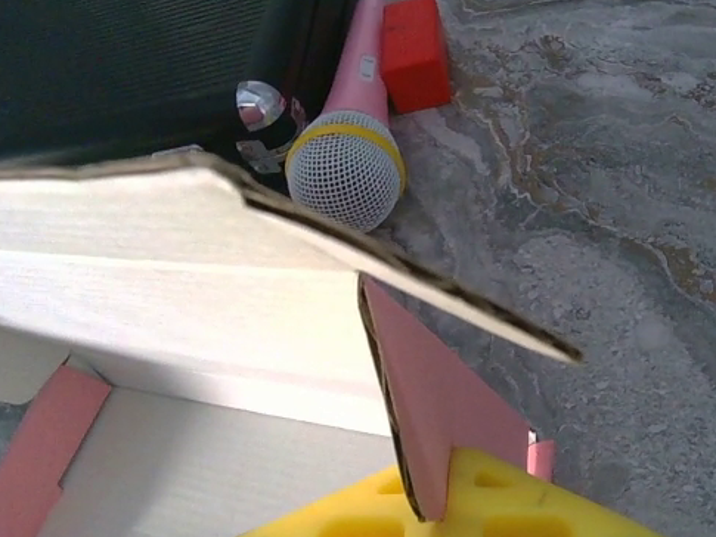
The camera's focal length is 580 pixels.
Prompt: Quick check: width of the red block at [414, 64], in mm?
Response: 33 mm

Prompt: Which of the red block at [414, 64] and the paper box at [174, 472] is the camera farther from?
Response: the red block

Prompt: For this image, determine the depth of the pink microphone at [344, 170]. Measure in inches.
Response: 9.3 in

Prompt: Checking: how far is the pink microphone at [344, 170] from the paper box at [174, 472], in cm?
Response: 13.8 cm

